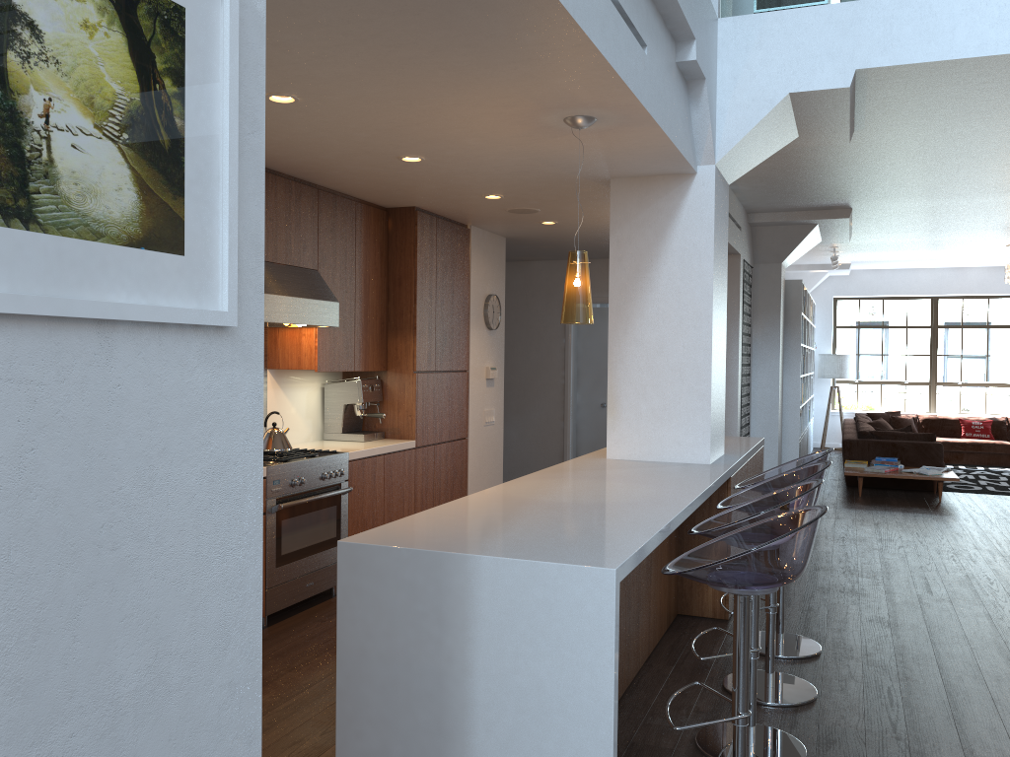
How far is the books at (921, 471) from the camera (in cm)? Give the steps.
Opposite edges: (902, 469), (944, 472)
Actual size ≈ 44.5 cm
Size in pixels = √((944 − 902)² + (472 − 469)²) = 42 px
Focal length ≈ 870 px
Depth = focal length × actual size ÷ size in pixels = 870 × 44.5 ÷ 42 = 921.8 cm
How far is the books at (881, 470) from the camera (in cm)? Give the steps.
Opposite edges: (865, 469), (901, 469)
Actual size ≈ 39.1 cm
Size in pixels = 901 − 865 = 36 px
Depth = focal length × actual size ÷ size in pixels = 870 × 39.1 ÷ 36 = 944.9 cm
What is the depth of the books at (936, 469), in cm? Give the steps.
Opposite edges: (918, 468), (950, 469)
Actual size ≈ 35.1 cm
Size in pixels = √((950 − 918)² + (469 − 468)²) = 32 px
Depth = focal length × actual size ÷ size in pixels = 870 × 35.1 ÷ 32 = 954.3 cm
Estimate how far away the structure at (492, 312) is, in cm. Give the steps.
Opposite edges: (492, 293), (492, 330)
Actual size ≈ 30.8 cm
Size in pixels = 330 − 293 = 37 px
Depth = focal length × actual size ÷ size in pixels = 870 × 30.8 ÷ 37 = 724.2 cm
